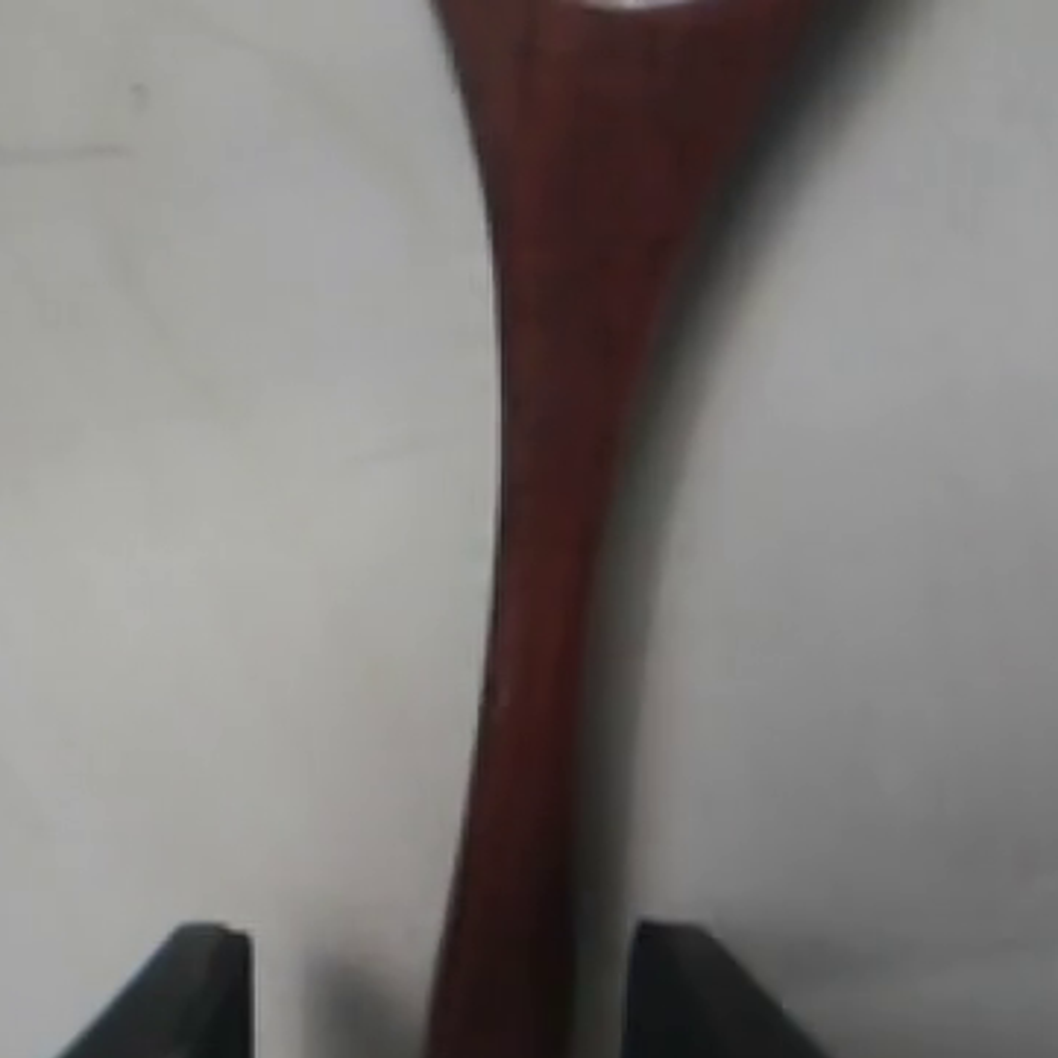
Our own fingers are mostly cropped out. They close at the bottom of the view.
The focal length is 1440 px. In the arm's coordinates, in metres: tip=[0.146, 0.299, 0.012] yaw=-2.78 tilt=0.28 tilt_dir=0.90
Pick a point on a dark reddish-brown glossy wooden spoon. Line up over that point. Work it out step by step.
Dark reddish-brown glossy wooden spoon: pixel (613, 109)
Going straight down, the gripper lands at: (472, 945)
Gap right in the image: about 0.007 m
Gap up in the image: about 0.071 m
Image right, in the arm's axes = (cos(yaw), sin(yaw)) = (cos(-2.78), sin(-2.78)) = (-0.935, -0.354)
Image up, in the arm's axes = (-sin(yaw), cos(yaw)) = (0.354, -0.935)
Move = gap right * image right + gap up * image up = 0.007 * (-0.935, -0.354) + 0.071 * (0.354, -0.935) = (0.019, -0.069) m
Goal = tip + move = (0.146, 0.299) + (0.019, -0.069) = (0.165, 0.230) m
Distance to move = sqrt(0.019^2 + (-0.069)^2) = 0.072 m
Lined up already (within 0.02 m)? 0.072 >= 0.02, so no
